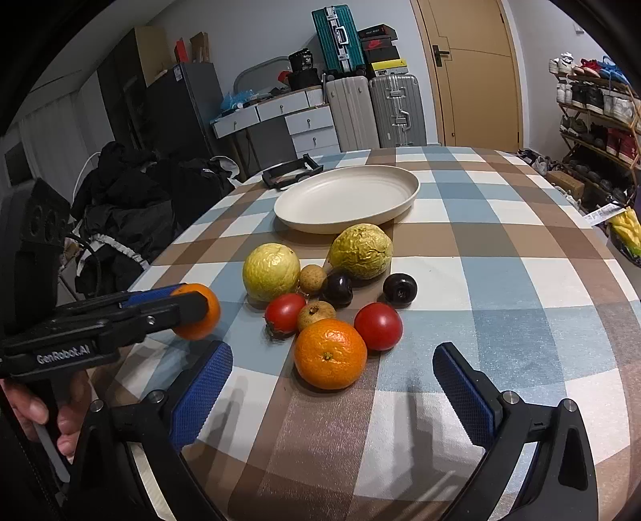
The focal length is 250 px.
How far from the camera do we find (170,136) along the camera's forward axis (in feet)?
5.236

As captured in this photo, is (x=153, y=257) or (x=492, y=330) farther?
(x=153, y=257)

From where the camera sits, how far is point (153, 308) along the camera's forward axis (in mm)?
111

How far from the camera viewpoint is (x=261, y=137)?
2.028m

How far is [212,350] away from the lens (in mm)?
98

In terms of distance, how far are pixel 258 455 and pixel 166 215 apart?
0.724 meters

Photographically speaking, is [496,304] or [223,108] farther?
[223,108]

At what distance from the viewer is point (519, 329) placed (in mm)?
134

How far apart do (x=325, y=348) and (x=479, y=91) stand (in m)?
2.518

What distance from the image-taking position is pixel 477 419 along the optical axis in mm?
64

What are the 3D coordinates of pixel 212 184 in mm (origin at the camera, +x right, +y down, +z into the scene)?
(-440, -343, 786)

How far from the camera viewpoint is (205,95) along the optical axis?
1.495 metres

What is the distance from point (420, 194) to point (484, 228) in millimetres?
115

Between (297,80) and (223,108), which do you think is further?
(223,108)

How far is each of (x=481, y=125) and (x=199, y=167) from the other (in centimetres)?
230.2

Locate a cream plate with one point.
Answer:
(405, 200)

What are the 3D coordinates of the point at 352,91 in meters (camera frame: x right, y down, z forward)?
(0.138, -1.275, 1.325)

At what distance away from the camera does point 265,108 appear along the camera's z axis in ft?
4.800
